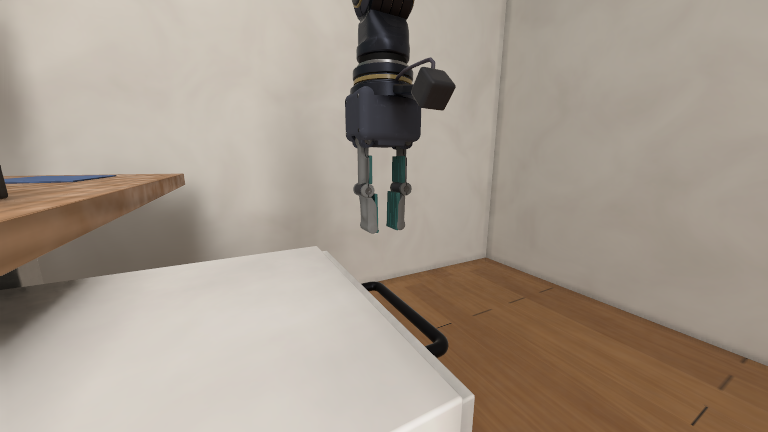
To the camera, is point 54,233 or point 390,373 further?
point 54,233

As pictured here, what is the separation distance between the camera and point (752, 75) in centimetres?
105.2

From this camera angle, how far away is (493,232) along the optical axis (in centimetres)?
219.9

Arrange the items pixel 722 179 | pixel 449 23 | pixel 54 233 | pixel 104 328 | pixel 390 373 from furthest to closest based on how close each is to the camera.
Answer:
pixel 449 23
pixel 722 179
pixel 54 233
pixel 104 328
pixel 390 373

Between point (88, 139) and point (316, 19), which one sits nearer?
point (88, 139)

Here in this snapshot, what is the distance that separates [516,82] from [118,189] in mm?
2183

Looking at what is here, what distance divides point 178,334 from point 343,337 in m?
0.13

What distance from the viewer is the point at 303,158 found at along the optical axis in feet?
4.80

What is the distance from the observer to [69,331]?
22.5cm

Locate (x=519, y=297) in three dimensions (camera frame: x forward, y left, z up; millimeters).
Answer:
(1619, -799, -481)

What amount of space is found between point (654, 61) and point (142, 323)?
6.525ft

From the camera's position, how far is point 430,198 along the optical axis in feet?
6.26

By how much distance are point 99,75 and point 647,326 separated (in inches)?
103.39

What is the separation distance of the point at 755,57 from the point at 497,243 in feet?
4.88

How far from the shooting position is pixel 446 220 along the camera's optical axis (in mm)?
2015

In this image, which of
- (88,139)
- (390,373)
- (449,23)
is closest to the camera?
(390,373)

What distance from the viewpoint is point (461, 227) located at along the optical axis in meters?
2.10

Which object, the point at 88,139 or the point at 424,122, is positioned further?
the point at 424,122

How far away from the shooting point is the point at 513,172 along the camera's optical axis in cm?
199.3

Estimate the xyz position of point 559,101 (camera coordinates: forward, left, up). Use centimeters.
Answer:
(167.3, -107.0, 69.8)

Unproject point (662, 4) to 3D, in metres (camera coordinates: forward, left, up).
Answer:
(1.248, -1.266, 0.961)

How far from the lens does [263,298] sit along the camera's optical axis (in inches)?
11.05

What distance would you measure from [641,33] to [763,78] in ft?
1.64
